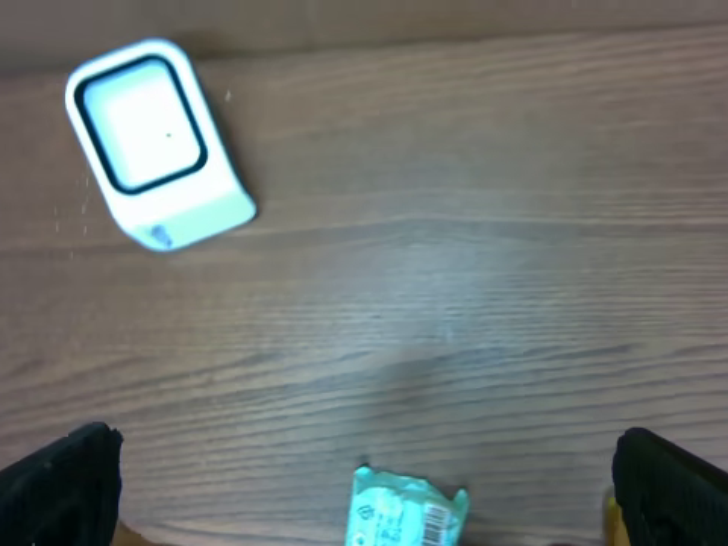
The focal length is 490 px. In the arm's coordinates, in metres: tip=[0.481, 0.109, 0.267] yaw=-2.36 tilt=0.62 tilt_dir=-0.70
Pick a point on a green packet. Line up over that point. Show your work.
Green packet: at (402, 513)
Where the gripper would land: (404, 388)
Error right in the picture ≈ 0.000 m
Error up in the picture ≈ -0.081 m
Picture right, in the arm's axes = (cos(yaw), sin(yaw)) = (cos(-2.36), sin(-2.36)) = (-0.710, -0.704)
Picture up, in the arm's axes = (-sin(yaw), cos(yaw)) = (0.704, -0.710)
Move = error right × picture right + error up × picture up = 0.000 × (-0.710, -0.704) + (-0.081) × (0.704, -0.710) = (-0.057, 0.058) m
Goal = tip + move = (0.481, 0.109) + (-0.057, 0.058) = (0.424, 0.167) m
Distance to move = √((-0.057)² + 0.058²) = 0.081 m
Already lined up (within 0.02 m)? 0.081 ≥ 0.02, so no
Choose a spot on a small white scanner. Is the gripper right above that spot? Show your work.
Small white scanner: at (176, 197)
Where the gripper would land: (404, 388)
Error right in the picture ≈ -0.155 m
Error up in the picture ≈ 0.127 m
Picture right, in the arm's axes = (cos(yaw), sin(yaw)) = (cos(-2.36), sin(-2.36)) = (-0.710, -0.704)
Picture up, in the arm's axes = (-sin(yaw), cos(yaw)) = (0.704, -0.710)
Move = error right × picture right + error up × picture up = -0.155 × (-0.710, -0.704) + 0.127 × (0.704, -0.710) = (0.199, 0.019) m
Goal = tip + move = (0.481, 0.109) + (0.199, 0.019) = (0.680, 0.128) m
Distance to move = √(0.199² + 0.019²) = 0.200 m
Lined up (within 0.02 m)? 0.200 ≥ 0.02, so no
